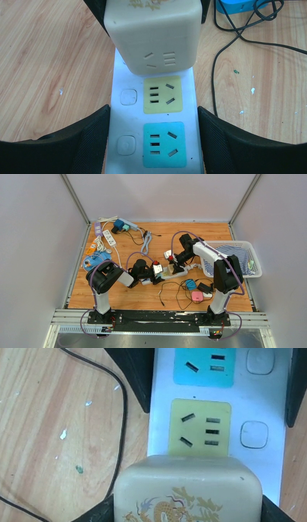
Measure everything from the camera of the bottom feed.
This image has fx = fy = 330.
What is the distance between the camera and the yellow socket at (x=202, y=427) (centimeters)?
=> Approximately 18.7cm
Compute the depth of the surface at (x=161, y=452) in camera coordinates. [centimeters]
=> Approximately 18.9cm
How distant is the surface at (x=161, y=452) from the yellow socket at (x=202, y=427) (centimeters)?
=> Approximately 2.7cm
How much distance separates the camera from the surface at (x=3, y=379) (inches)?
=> Approximately 9.3in
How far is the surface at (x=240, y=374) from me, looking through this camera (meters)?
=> Approximately 0.185m
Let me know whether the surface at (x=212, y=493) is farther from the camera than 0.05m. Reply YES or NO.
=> YES
